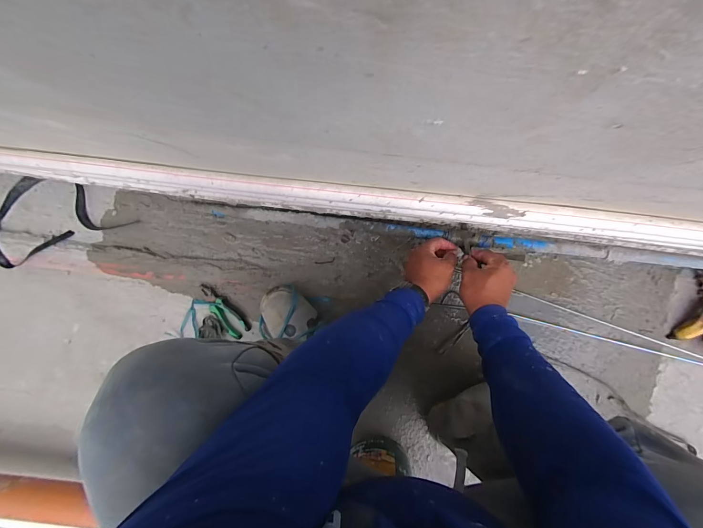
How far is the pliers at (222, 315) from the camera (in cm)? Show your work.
Opposite edges: (201, 284), (242, 337)
Real span across the view ≈ 16.1 cm
Span in pixels = √((242 - 201)² + (337 - 284)²) = 67 px
Focal length ≈ 330 px
Depth = focal length × real span / span in pixels = 330 × 16.1 / 67 = 79.3 cm
